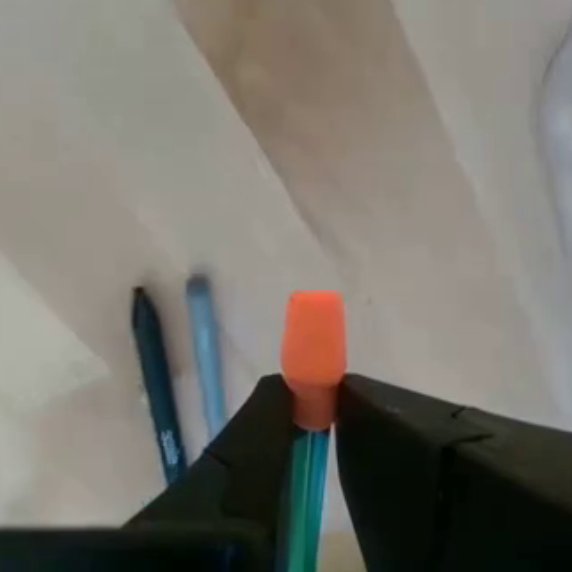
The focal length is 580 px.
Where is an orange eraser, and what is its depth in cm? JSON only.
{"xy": [311, 340], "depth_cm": 9.5}
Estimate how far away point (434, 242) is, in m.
0.19
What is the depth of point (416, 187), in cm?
17.7
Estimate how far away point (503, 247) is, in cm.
18.7
